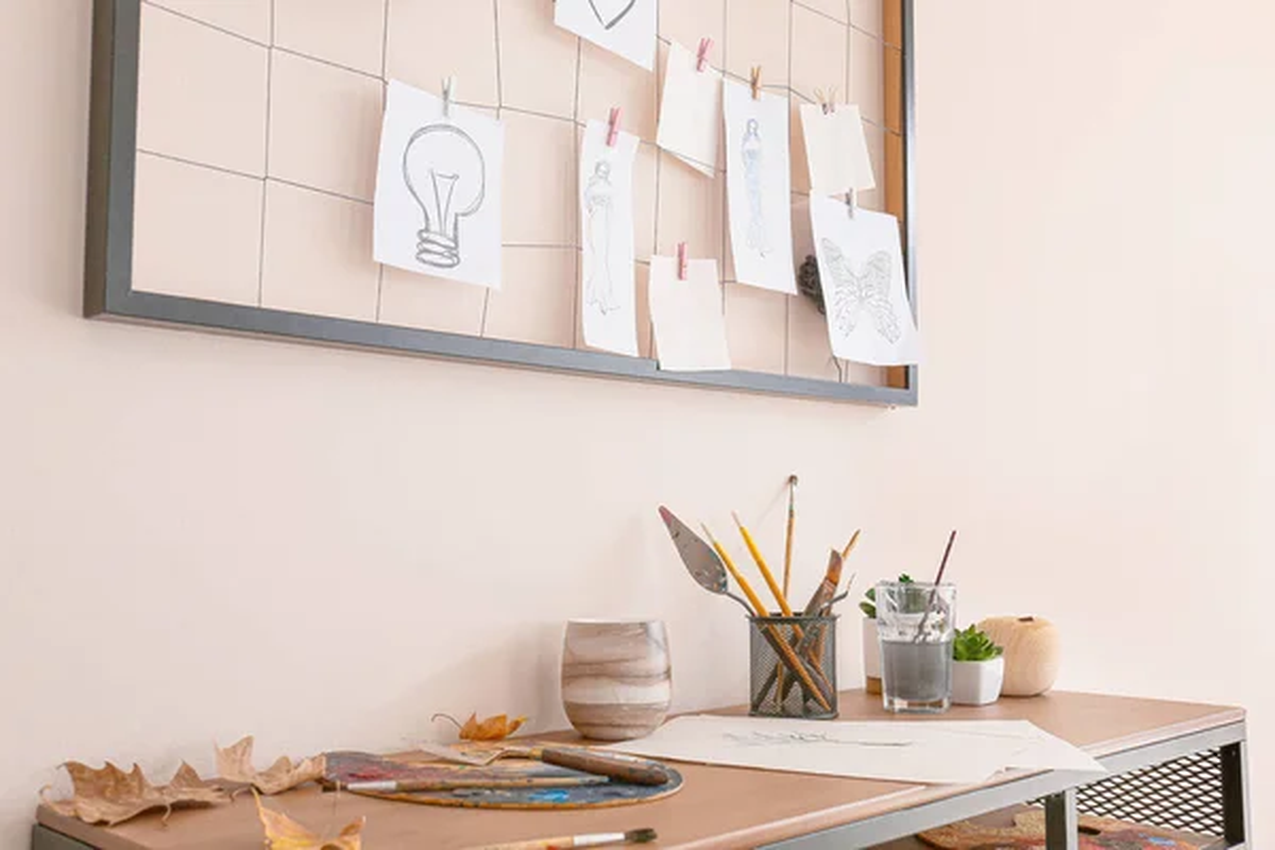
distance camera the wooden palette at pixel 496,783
1.37 meters
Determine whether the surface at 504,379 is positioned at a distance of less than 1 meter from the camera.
no
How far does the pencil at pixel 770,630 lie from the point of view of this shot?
1.65 meters
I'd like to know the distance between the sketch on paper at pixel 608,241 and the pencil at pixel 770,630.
0.35 meters
